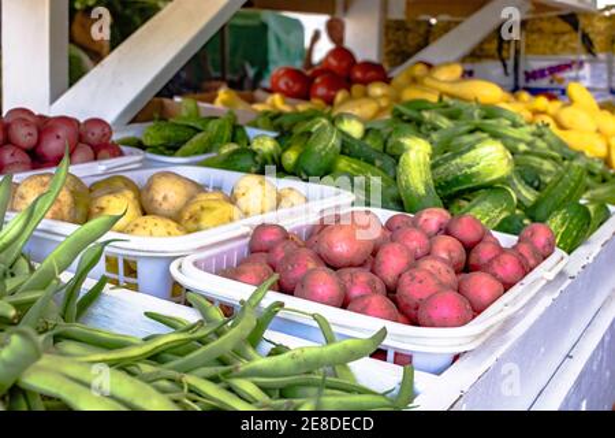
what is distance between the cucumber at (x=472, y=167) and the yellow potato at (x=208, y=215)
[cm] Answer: 45
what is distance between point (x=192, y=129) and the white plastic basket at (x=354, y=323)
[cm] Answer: 88
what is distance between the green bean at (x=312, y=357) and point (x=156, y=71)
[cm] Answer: 98
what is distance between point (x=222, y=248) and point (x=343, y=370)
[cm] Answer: 29
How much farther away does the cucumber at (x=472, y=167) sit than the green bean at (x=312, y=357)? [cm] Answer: 63
